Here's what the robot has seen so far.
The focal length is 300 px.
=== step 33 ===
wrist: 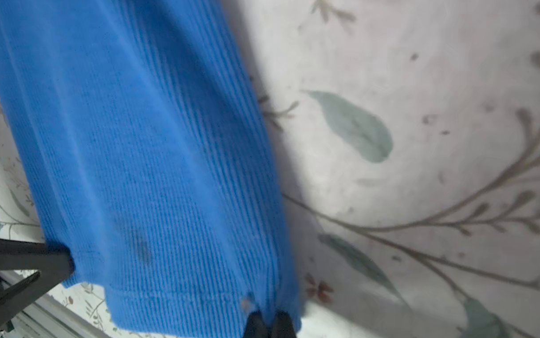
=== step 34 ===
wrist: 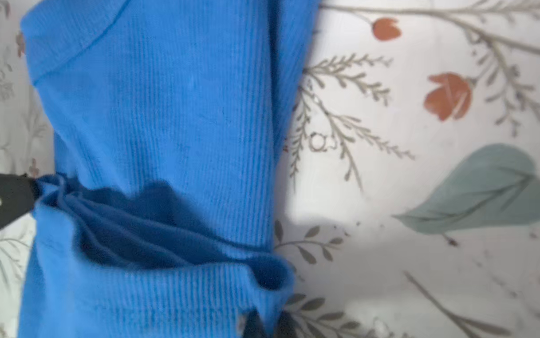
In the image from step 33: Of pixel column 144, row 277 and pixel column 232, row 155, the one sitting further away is pixel column 144, row 277.
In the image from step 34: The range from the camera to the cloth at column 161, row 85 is 10.5 cm.
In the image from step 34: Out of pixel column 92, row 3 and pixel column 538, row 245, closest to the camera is pixel column 538, row 245.
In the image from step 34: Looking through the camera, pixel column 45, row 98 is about 11.9 cm away.
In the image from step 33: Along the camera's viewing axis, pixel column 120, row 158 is 11.6 cm out.
